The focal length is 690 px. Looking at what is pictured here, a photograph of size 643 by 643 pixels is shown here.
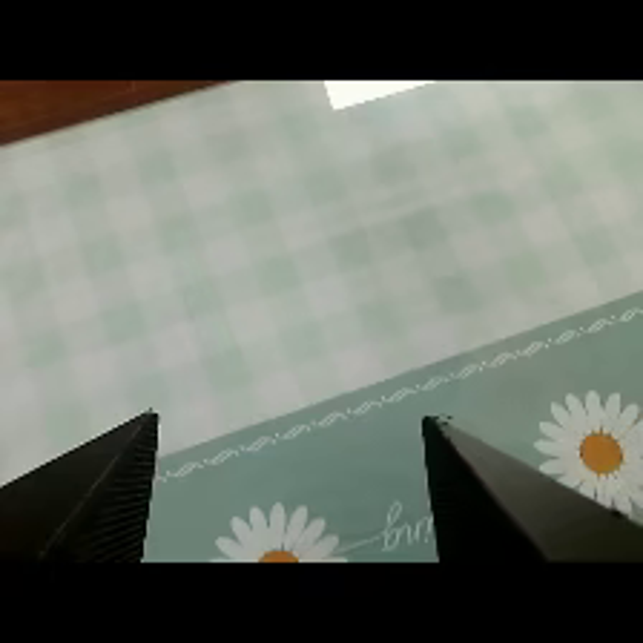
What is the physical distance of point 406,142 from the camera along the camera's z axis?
0.721 metres

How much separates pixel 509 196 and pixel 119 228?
15.54 inches

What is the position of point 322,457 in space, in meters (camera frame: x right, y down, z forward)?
(0.021, 0.112, 0.616)

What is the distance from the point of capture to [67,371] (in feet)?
2.084

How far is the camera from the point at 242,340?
64.7cm

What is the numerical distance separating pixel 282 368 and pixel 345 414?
72 mm

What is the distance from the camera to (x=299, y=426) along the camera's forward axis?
0.623 meters

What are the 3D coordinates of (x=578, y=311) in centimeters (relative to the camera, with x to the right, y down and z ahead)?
(27.0, -2.0, 66.6)

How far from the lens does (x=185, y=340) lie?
2.119 feet

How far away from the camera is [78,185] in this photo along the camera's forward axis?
69.6cm

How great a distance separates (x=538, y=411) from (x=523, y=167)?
0.257 meters

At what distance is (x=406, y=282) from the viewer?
668 millimetres

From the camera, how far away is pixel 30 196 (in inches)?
27.20

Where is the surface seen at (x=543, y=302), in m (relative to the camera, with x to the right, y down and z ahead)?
(0.237, -0.029, 0.666)

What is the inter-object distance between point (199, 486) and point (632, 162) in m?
0.549

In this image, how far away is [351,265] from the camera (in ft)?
2.208

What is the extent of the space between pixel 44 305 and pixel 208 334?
15.9 cm

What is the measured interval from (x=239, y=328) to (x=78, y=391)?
0.158 meters
